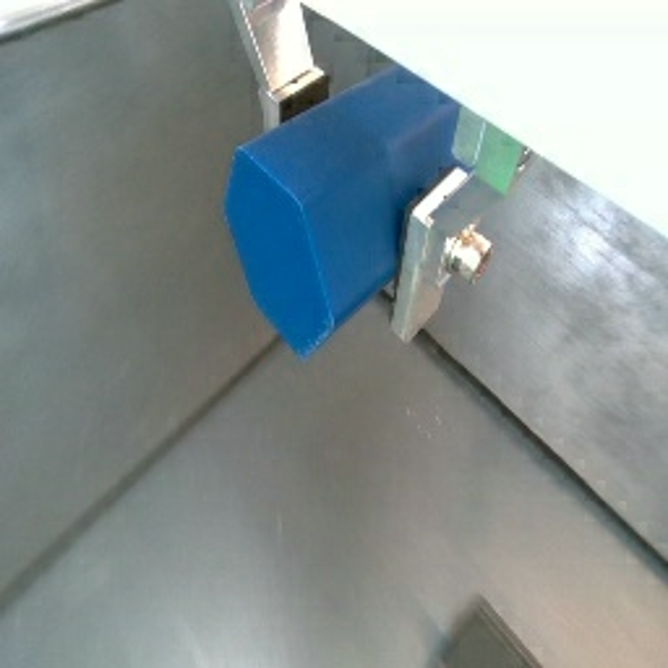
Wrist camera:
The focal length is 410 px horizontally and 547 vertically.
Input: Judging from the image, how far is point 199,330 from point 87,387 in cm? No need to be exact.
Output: 8
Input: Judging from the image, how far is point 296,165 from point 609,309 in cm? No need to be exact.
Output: 29
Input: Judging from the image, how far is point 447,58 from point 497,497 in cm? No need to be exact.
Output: 28
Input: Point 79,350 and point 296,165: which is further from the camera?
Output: point 79,350
